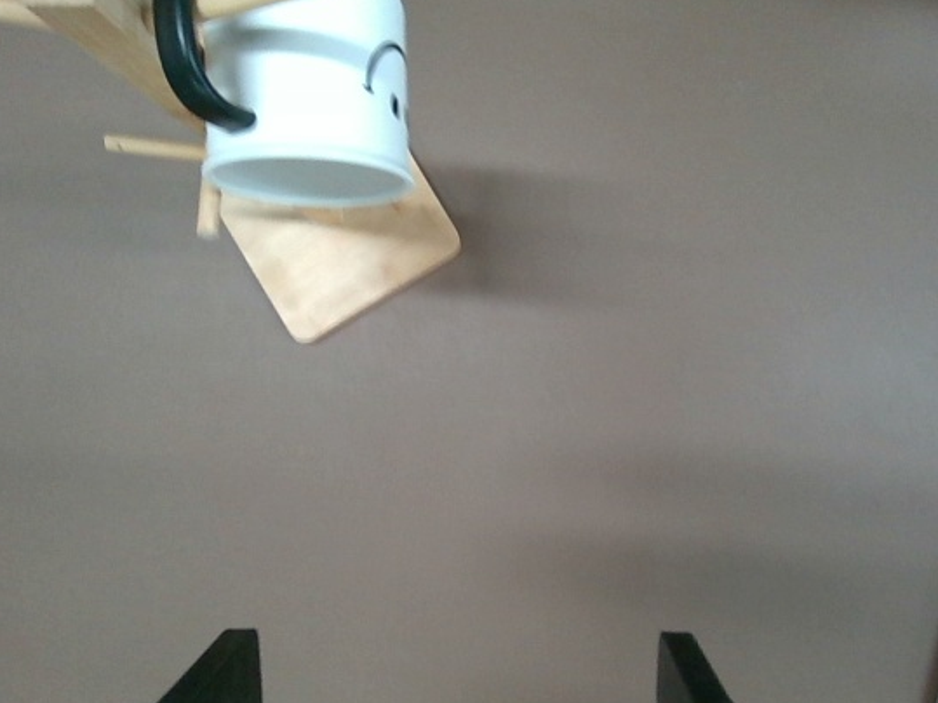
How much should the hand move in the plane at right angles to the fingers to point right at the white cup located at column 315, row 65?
6.4 centimetres to the left / 19.2 centimetres up
